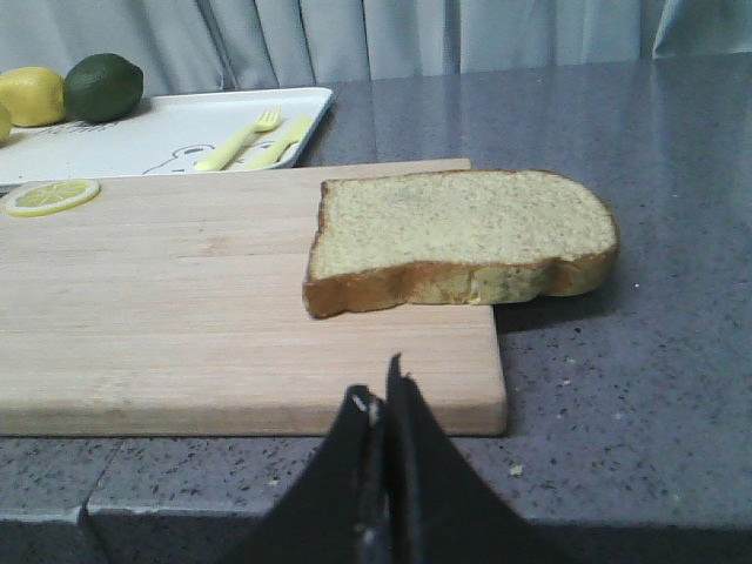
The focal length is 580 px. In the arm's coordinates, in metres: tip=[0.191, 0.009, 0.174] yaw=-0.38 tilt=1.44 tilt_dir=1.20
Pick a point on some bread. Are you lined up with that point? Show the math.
Bread: pixel (458, 241)
Spot straight below the gripper: below the picture
Error right in the picture ≈ 0.032 m
Error up in the picture ≈ 0.147 m
Picture right, in the arm's axes = (cos(yaw), sin(yaw)) = (cos(-0.38), sin(-0.38)) = (0.929, -0.371)
Picture up, in the arm's axes = (-sin(yaw), cos(yaw)) = (0.371, 0.929)
Move = error right × picture right + error up × picture up = 0.032 × (0.929, -0.371) + 0.147 × (0.371, 0.929) = (0.084, 0.125) m
Goal = tip + move = (0.191, 0.009) + (0.084, 0.125) = (0.275, 0.134) m
Length of the move = √(0.084² + 0.125²) = 0.151 m
Lined up (within 0.02 m)? 0.151 ≥ 0.02, so no
